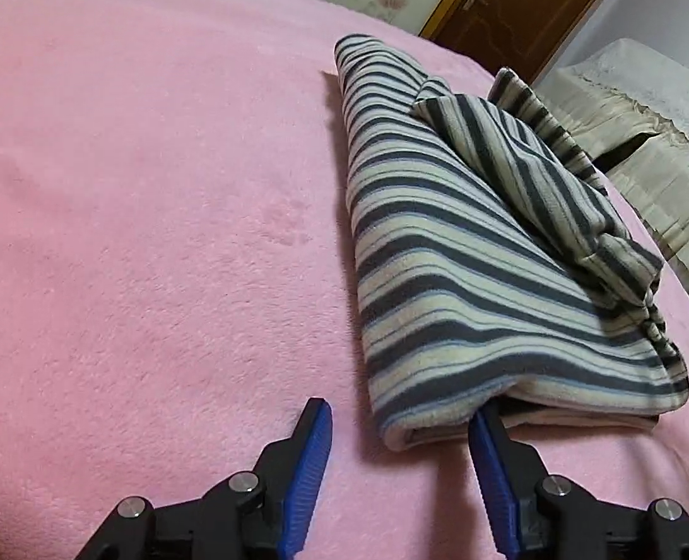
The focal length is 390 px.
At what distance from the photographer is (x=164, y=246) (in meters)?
0.140

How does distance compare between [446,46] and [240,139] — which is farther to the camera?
[446,46]

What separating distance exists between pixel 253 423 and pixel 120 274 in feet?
0.234

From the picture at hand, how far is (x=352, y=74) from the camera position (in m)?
0.280

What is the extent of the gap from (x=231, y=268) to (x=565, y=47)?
3.729 m

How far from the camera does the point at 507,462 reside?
81mm

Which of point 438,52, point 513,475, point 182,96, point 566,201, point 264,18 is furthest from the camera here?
point 438,52

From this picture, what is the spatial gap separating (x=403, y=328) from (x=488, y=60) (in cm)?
330.1

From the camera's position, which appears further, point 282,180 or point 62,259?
point 282,180

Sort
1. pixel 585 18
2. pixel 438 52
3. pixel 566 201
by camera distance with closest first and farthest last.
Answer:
pixel 566 201 → pixel 438 52 → pixel 585 18

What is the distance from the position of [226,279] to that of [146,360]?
0.045 meters

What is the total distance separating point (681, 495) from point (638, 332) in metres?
0.120

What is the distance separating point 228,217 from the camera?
164 mm

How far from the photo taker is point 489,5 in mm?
2297

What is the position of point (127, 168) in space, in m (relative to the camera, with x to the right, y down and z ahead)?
(-0.104, -0.054, 0.160)

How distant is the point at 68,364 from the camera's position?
97 mm

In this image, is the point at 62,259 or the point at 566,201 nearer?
the point at 62,259

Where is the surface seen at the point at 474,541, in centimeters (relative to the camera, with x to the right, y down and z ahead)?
(4.1, 8.7, 10.4)

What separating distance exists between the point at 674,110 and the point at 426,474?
1912 millimetres

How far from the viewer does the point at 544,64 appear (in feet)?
8.734

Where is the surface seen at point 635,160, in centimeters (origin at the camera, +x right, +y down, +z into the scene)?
(107.5, -48.6, 113.1)

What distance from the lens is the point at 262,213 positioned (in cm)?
17.5

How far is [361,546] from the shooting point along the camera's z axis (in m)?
0.093
